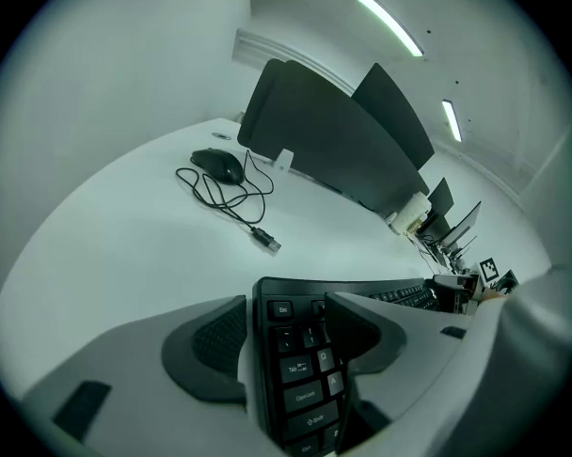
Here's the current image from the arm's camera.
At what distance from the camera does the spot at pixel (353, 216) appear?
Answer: 38 cm
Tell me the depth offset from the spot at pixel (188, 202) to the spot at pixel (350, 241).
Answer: 12 cm
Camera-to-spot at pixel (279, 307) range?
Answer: 9 cm
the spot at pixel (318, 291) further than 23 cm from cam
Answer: no
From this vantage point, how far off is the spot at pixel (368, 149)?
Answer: 35 cm
